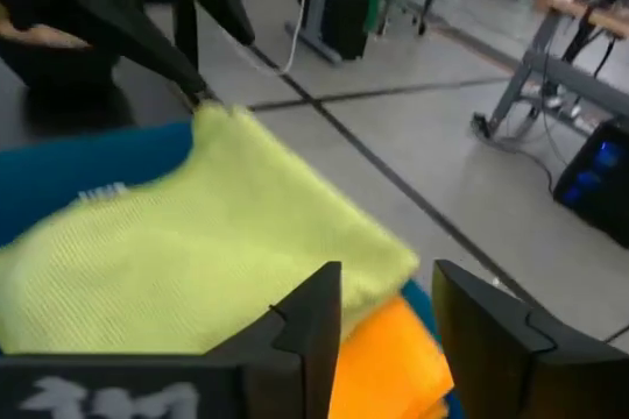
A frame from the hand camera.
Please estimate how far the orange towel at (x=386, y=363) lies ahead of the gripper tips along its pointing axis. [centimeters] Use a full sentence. Along the gripper's pointing direction, the orange towel at (x=386, y=363) lies ahead of the fingertips by 3.9 cm.
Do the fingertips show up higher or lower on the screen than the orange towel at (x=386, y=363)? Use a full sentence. In the image, the fingertips appear higher than the orange towel at (x=386, y=363).
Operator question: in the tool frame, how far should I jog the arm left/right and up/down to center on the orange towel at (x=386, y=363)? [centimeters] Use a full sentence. Move the gripper 0.6 cm to the right and 6.8 cm down.
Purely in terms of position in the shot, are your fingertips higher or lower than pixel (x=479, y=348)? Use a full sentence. In the shot, the fingertips appear higher than pixel (x=479, y=348).
